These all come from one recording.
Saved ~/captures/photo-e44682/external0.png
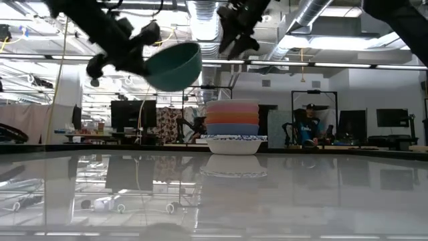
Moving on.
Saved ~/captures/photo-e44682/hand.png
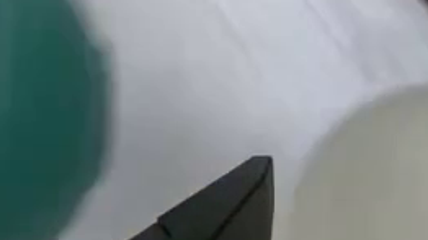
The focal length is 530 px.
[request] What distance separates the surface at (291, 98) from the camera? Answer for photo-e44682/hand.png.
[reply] 40.8 cm
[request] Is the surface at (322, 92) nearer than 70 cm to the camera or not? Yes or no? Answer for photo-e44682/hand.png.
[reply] yes
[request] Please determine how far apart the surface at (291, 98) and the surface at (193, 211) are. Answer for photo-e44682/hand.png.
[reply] 33.3 cm
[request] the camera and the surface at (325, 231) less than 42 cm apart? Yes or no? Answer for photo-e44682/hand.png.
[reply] yes
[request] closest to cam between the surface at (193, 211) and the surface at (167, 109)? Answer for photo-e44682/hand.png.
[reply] the surface at (193, 211)
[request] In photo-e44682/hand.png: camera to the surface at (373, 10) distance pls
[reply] 40.9 cm
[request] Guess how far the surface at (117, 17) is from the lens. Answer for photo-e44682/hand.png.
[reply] 47.8 cm
